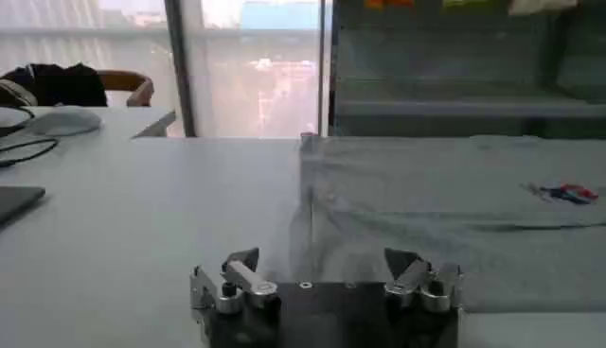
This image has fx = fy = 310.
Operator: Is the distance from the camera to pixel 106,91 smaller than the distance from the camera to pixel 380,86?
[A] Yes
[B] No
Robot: B
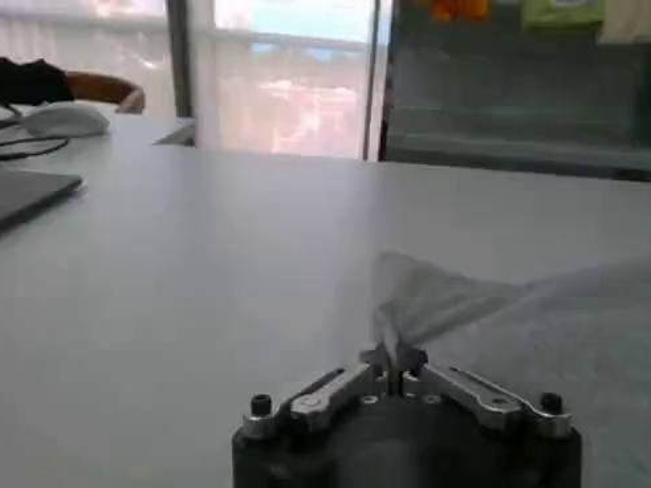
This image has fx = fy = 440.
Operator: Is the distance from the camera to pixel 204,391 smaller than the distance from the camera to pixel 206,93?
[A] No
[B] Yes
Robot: B
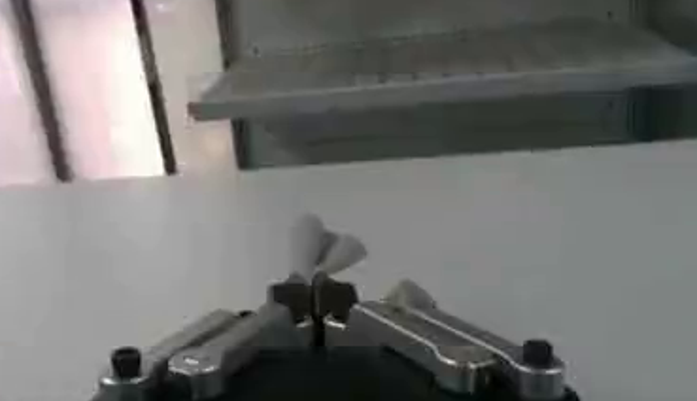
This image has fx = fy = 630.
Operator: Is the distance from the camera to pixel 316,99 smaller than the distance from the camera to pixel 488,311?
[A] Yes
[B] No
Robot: B
